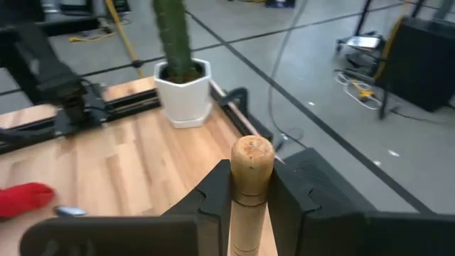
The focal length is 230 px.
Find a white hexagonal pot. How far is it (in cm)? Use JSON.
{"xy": [183, 97], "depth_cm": 53.4}
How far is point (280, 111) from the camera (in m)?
2.004
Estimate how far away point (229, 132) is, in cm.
59.7
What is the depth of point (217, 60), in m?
2.729
